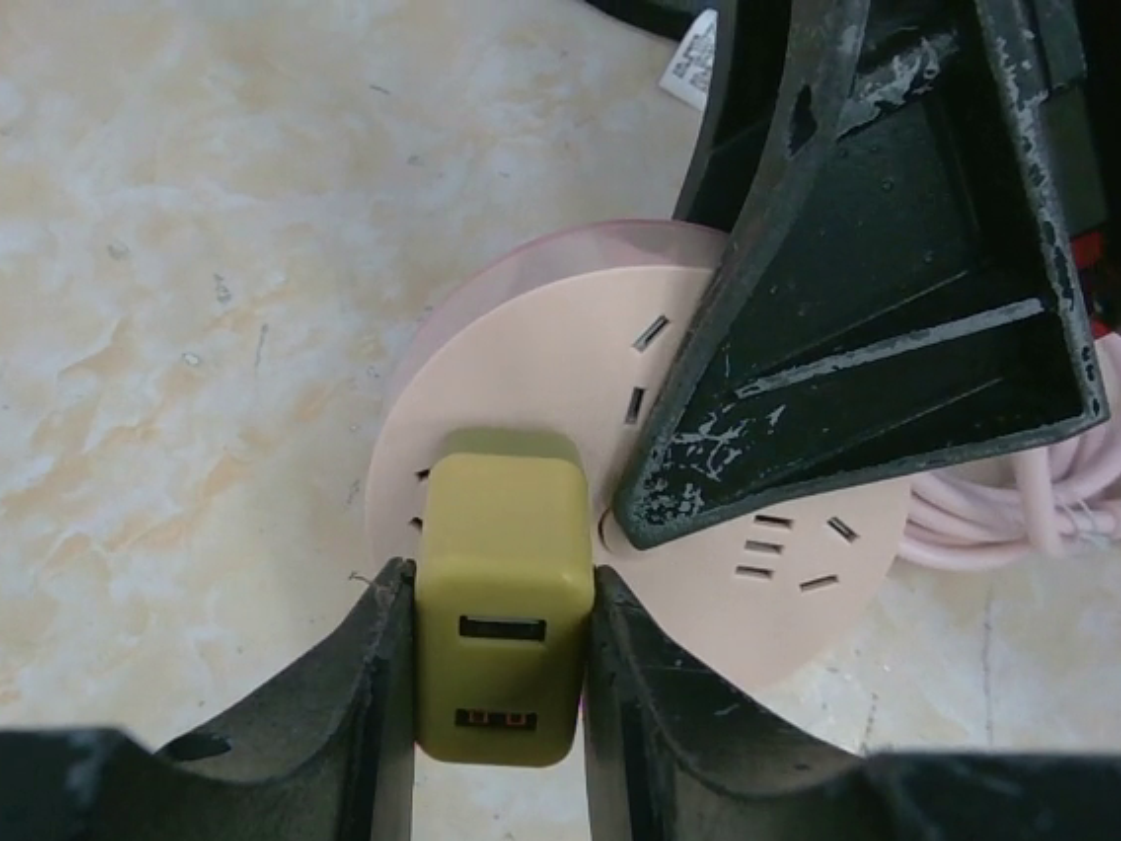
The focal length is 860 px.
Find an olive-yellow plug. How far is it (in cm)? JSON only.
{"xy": [504, 603], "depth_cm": 11.9}
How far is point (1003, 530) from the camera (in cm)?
26.1
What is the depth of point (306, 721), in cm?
8.1
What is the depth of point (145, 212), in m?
0.284
